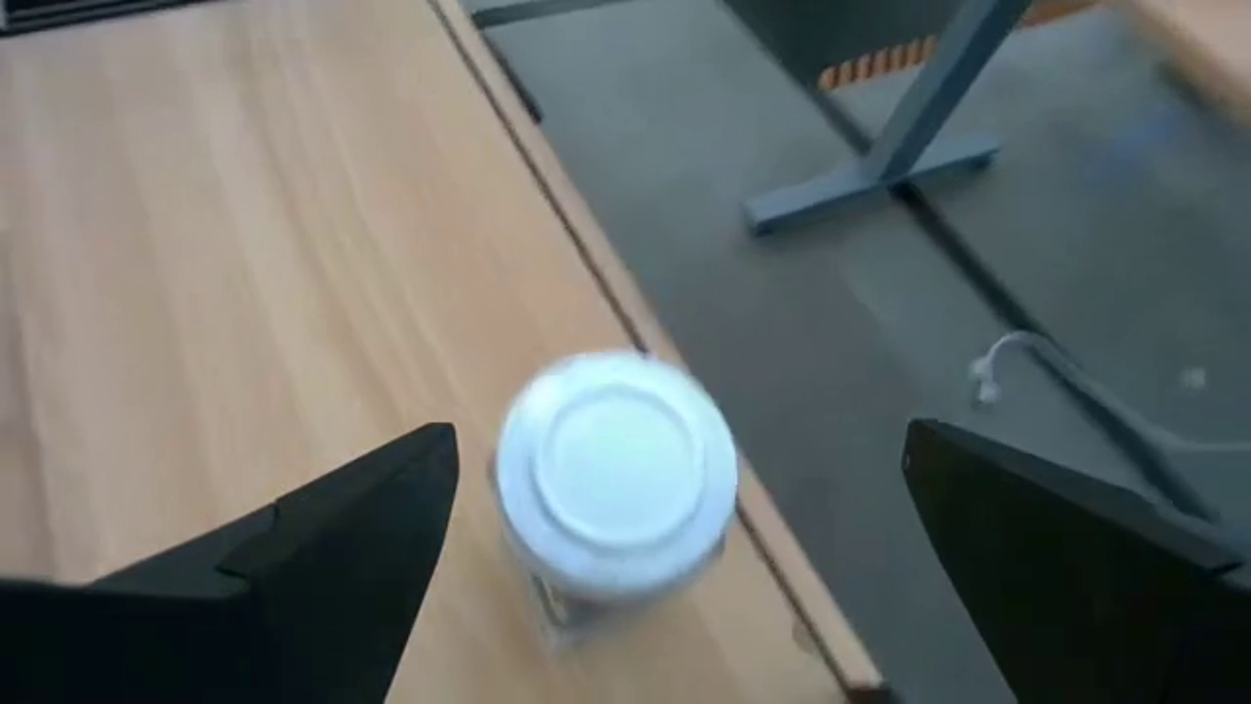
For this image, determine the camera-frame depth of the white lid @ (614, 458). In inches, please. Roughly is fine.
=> 5 inches
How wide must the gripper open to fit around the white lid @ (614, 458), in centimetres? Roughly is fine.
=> 4 centimetres
